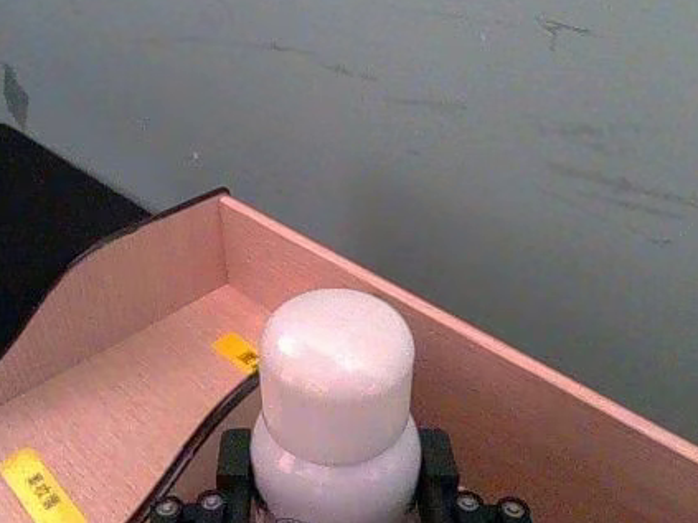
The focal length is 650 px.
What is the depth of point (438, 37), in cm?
30.5
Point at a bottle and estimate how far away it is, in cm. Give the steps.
Location: (335, 456)
Edge pixels: (252, 443), (417, 435)
Apparent size = sqrt((417 - 252)^2 + (443 - 435)^2) = 165 px
True size ≈ 3.7 cm
Distance = focal length * true size / apparent size = 650 * 3.7 / 165 = 14.6 cm
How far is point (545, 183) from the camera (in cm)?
29.8
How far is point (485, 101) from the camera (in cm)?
30.2
